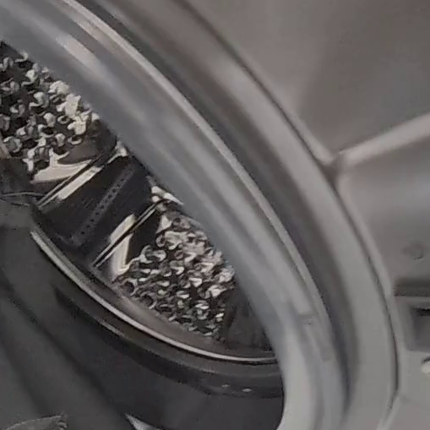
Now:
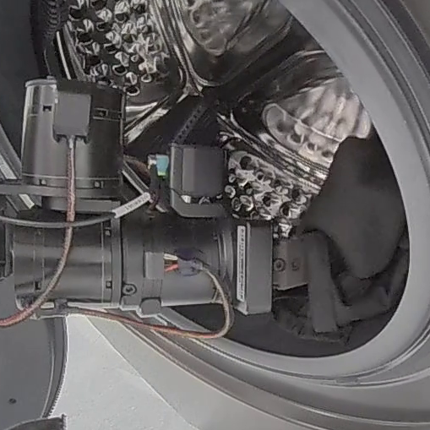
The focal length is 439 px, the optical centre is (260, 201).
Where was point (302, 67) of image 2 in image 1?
hidden
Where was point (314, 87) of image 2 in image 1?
hidden
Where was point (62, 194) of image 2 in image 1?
moved
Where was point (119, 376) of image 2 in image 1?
out of view
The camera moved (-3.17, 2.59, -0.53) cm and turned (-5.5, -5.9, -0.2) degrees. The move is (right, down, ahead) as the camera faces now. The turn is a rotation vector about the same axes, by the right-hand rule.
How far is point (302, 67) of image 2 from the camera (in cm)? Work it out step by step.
Same point in image 1: hidden, so can't triangulate
Depth by eye: about 47.7 cm
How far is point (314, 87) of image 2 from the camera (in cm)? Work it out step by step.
Same point in image 1: hidden, so can't triangulate
Depth by eye: about 49.5 cm
